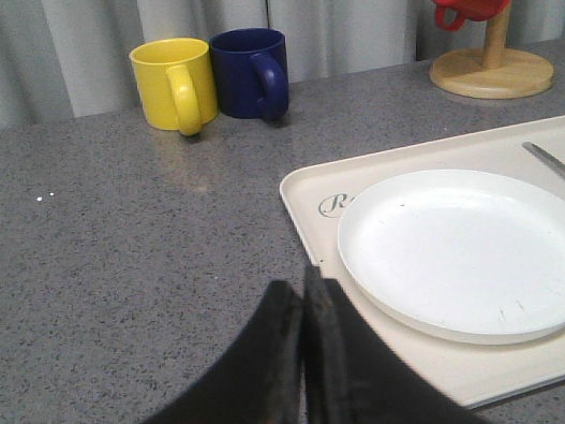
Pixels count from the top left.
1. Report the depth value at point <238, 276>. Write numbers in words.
Forty centimetres.
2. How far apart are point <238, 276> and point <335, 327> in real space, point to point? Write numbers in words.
Thirty-one centimetres.
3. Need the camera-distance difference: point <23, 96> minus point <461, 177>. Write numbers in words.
Twenty-one centimetres.
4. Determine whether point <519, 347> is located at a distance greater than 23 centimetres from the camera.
Yep.
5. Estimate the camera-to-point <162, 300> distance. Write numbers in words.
Thirty-eight centimetres.
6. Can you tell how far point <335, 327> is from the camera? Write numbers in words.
Nine centimetres.
